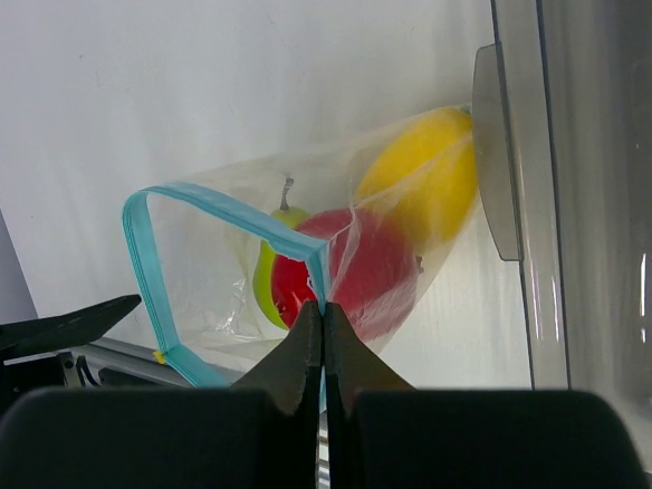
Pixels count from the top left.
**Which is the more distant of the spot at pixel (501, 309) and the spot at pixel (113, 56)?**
the spot at pixel (113, 56)

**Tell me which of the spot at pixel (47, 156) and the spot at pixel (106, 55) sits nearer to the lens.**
the spot at pixel (106, 55)

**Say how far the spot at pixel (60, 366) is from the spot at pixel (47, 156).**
0.350 meters

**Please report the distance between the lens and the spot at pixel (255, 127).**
0.358 meters

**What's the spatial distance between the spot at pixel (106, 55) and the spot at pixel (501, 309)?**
0.427 meters

